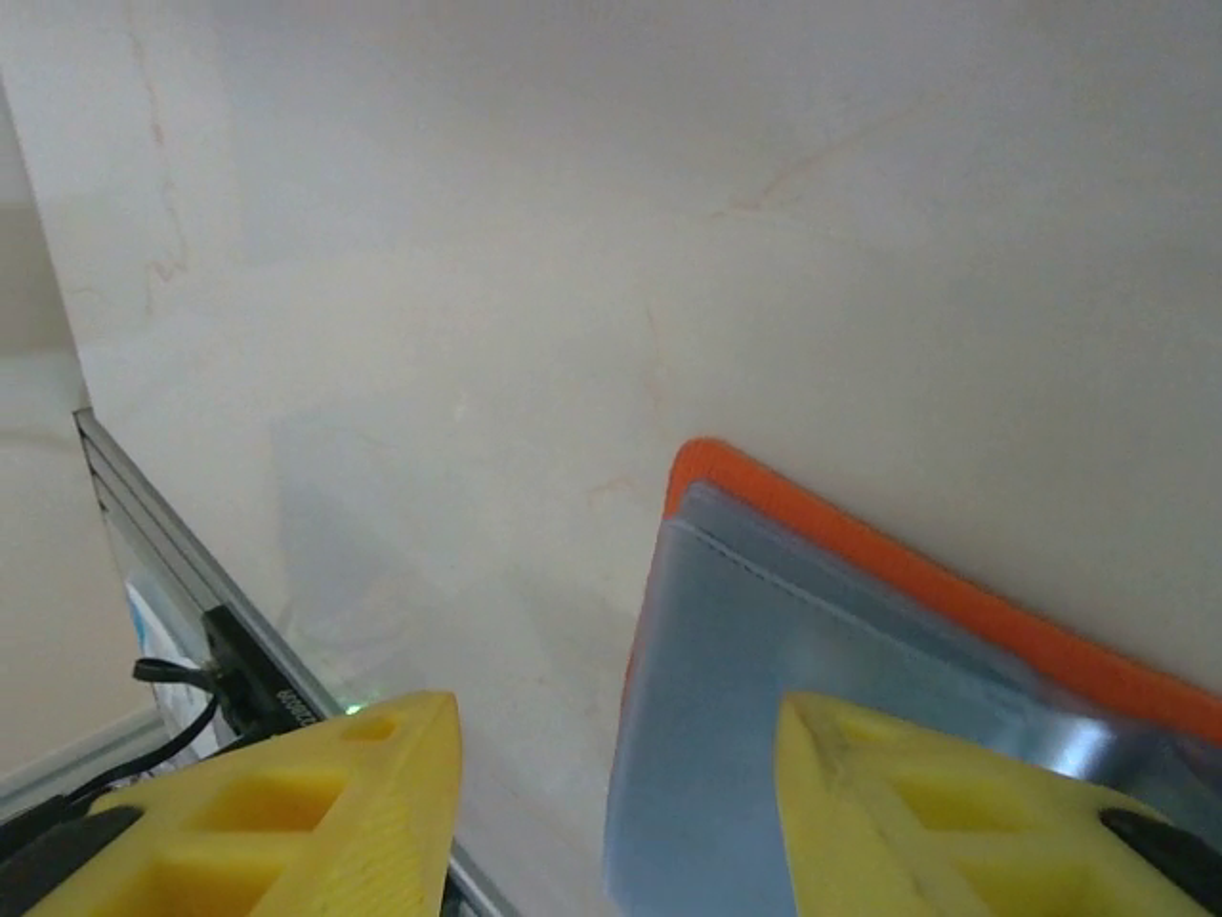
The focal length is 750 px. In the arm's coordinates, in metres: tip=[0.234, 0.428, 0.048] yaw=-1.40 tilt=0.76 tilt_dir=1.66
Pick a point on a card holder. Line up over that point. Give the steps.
Card holder: pixel (917, 575)
Going straight down, the gripper lands at: (755, 622)
Error right in the picture ≈ 0.021 m
Error up in the picture ≈ 0.015 m
Picture right, in the arm's axes = (cos(yaw), sin(yaw)) = (cos(-1.40), sin(-1.40)) = (0.170, -0.985)
Picture up, in the arm's axes = (-sin(yaw), cos(yaw)) = (0.985, 0.170)
Move = error right * picture right + error up * picture up = 0.021 * (0.170, -0.985) + 0.015 * (0.985, 0.170) = (0.018, -0.018) m
Target = tip + move = (0.234, 0.428) + (0.018, -0.018) = (0.252, 0.410) m
Length of the move = sqrt(0.018^2 + (-0.018)^2) = 0.025 m
Lined up before the move (within 0.02 m)? 0.025 >= 0.02, so no
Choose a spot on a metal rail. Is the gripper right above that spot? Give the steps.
Metal rail: pixel (163, 528)
Going straight down, the gripper lands at: (755, 622)
Error right in the picture ≈ -0.381 m
Error up in the picture ≈ -0.133 m (as if seen from straight overhead; perspective puts the point's pixel above the landing spot)
Picture right, in the arm's axes = (cos(yaw), sin(yaw)) = (cos(-1.40), sin(-1.40)) = (0.170, -0.985)
Picture up, in the arm's axes = (-sin(yaw), cos(yaw)) = (0.985, 0.170)
Move = error right * picture right + error up * picture up = -0.381 * (0.170, -0.985) + (-0.133) * (0.985, 0.170) = (-0.196, 0.353) m
Target = tip + move = (0.234, 0.428) + (-0.196, 0.353) = (0.038, 0.781) m
Length of the move = sqrt((-0.196)^2 + 0.353^2) = 0.404 m
Lined up (within 0.02 m)? 0.404 >= 0.02, so no
